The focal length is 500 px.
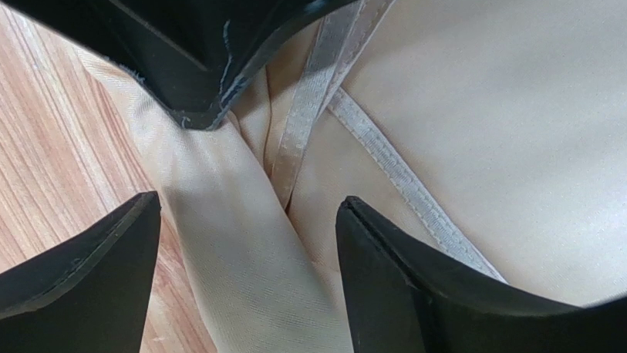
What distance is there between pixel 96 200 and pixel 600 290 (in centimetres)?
17.9

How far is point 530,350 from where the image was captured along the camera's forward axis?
0.171ft

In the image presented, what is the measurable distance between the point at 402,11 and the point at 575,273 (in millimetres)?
110

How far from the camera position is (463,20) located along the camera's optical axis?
0.524 feet

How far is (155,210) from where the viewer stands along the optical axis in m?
0.143

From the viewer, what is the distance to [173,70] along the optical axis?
0.122m

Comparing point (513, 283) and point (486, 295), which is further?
point (513, 283)

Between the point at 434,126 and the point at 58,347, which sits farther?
the point at 434,126

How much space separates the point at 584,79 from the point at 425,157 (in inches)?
2.18

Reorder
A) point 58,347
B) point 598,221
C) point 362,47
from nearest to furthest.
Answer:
point 58,347 < point 362,47 < point 598,221

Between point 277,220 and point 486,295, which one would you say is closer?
point 486,295

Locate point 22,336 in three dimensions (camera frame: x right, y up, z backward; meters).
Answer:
(-0.037, -0.020, -0.059)

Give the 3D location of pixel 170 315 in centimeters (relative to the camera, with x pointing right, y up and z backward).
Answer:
(-5.2, -5.1, -17.9)

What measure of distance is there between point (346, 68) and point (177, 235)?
0.264ft

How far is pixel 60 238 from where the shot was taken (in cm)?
16.7

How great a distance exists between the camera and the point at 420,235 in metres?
0.179

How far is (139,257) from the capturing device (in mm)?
122

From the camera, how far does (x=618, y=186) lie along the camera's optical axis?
0.180 metres

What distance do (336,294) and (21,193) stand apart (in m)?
0.116

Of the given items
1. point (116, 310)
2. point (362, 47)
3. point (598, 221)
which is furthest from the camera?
point (598, 221)

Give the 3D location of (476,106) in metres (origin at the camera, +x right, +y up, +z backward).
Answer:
(0.052, 0.023, -0.168)

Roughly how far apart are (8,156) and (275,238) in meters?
0.095

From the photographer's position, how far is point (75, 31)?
0.354 ft
